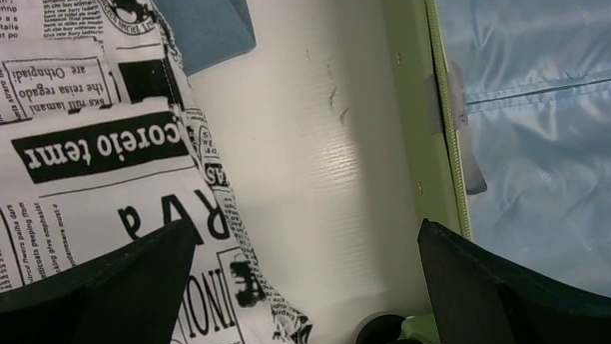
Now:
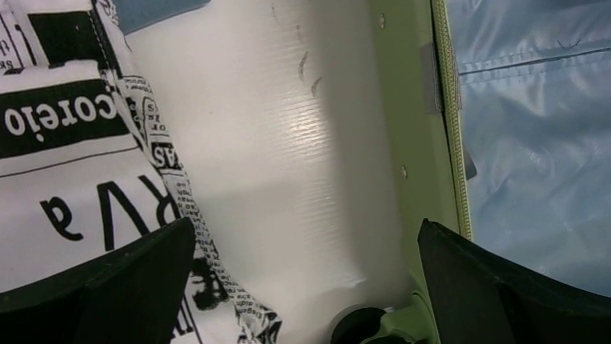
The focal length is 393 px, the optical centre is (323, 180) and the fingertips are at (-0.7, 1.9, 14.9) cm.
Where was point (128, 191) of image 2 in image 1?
[186, 203]
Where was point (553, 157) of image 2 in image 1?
[564, 177]
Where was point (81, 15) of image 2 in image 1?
[156, 62]
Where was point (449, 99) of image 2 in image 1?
[448, 120]
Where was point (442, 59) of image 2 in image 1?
[441, 87]
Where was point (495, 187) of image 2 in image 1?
[508, 204]
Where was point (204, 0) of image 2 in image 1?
[250, 46]
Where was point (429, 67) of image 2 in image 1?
[432, 94]
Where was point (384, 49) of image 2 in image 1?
[401, 81]
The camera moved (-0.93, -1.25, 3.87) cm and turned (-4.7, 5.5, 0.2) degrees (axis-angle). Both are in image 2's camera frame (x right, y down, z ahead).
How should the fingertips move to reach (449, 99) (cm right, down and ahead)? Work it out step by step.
Same point in image 1: (448, 120)
Lens distortion: small
With the camera's turn undone = (448, 120) rotated by (4.7, -5.5, -0.2) degrees = (409, 88)
Shift in x = 409 - 449 = -40 px
Pixels from centre = 409 - 323 = 86 px
Depth = (focal length × move right - pixels from centre × move ahead) / shift = (393 × (-0.93) - 86 × 3.87) / (-40) = (-365.49 - 332.82) / (-40) = -698.31 / (-40) = 17.5 cm
Right of the camera = (x - centre x) × depth / focal length = (449 - 323) × 17.5 / 393 = 5.6 cm
Down from the camera = (y - centre y) × depth / focal length = (99 - 180) × 17.5 / 393 = -3.6 cm
From the fingertips = (right, down, depth) - fingertips = (5.6, -3.6, 17.5) - (-0.7, 1.9, 14.9) = (6.3, -5.5, 2.6) cm
Between the fingers? no
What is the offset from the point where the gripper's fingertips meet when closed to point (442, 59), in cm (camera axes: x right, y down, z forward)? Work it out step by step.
Same point in image 1: (441, 87)
Lens distortion: small
With the camera's turn undone = (441, 87) rotated by (4.7, -5.5, -0.2) degrees = (403, 55)
Shift in x = 403 - 442 = -39 px
Pixels from centre = 403 - 323 = 80 px
Depth = (focal length × move right - pixels from centre × move ahead) / shift = (393 × (-0.93) - 80 × 3.87) / (-39) = (-365.49 - 309.6) / (-39) = -675.09 / (-39) = 17.3 cm
Right of the camera = (x - centre x) × depth / focal length = (442 - 323) × 17.3 / 393 = 5.2 cm
Down from the camera = (y - centre y) × depth / focal length = (59 - 180) × 17.3 / 393 = -5.3 cm
From the fingertips = (right, down, depth) - fingertips = (5.2, -5.3, 17.3) - (-0.7, 1.9, 14.9) = (5.9, -7.2, 2.4) cm
Between the fingers? no
